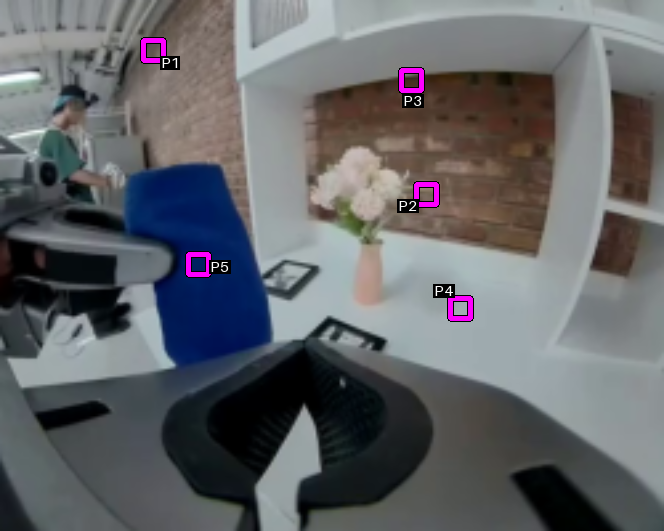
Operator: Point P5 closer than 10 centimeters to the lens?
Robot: no
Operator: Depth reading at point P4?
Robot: 43.4 centimeters
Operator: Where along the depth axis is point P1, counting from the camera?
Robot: 104.0 centimeters
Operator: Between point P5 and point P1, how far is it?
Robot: 255.4 centimeters
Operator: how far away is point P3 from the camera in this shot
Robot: 47.6 centimeters
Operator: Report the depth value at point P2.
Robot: 60.3 centimeters
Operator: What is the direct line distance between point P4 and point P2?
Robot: 33.5 centimeters
